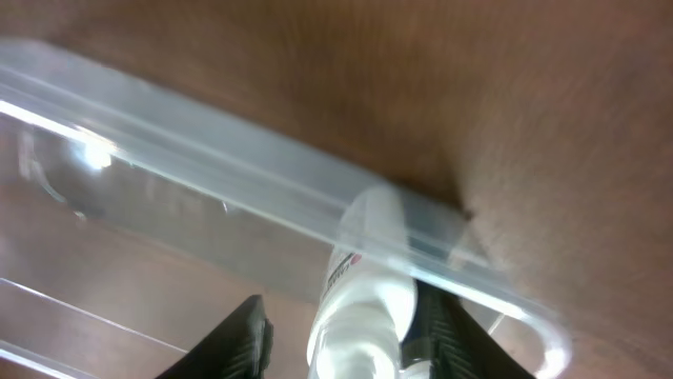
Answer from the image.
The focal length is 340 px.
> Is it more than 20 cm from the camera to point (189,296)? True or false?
true
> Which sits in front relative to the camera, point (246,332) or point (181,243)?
point (246,332)
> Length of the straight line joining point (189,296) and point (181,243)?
about 4.8 cm
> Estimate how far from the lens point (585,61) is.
about 17.4 cm
